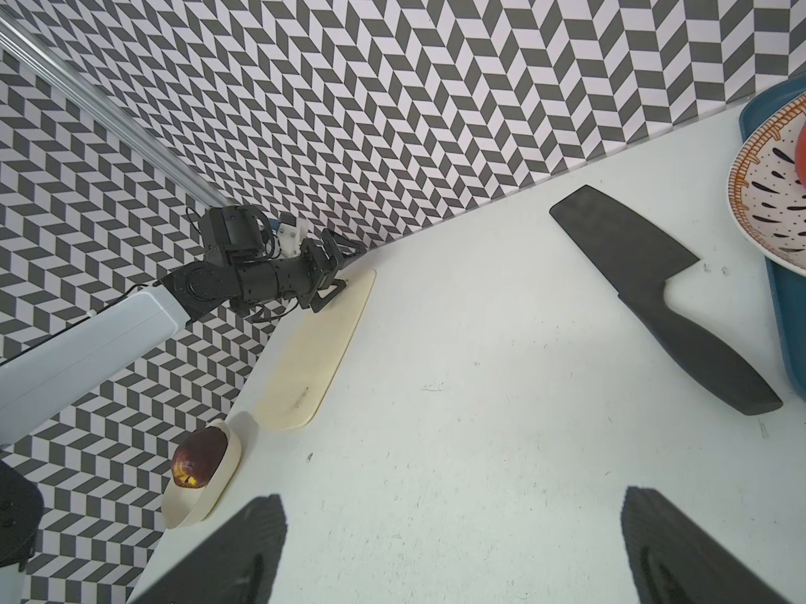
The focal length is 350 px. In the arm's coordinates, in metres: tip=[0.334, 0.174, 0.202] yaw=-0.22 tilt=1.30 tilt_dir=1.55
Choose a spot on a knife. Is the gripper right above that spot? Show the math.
Knife: at (656, 299)
Where the gripper would land: (600, 588)
Gap right in the picture: about 0.102 m
Gap up in the picture: about 0.164 m
Picture right, in the arm's axes = (cos(yaw), sin(yaw)) = (cos(-0.22), sin(-0.22)) = (0.976, -0.218)
Picture up, in the arm's axes = (-sin(yaw), cos(yaw)) = (0.218, 0.976)
Move = gap right * picture right + gap up * picture up = 0.102 * (0.976, -0.218) + 0.164 * (0.218, 0.976) = (0.135, 0.138) m
Target = tip + move = (0.334, 0.174) + (0.135, 0.138) = (0.469, 0.312) m
Distance to move = sqrt(0.135^2 + 0.138^2) = 0.193 m
Lined up (within 0.02 m)? 0.193 >= 0.02, so no
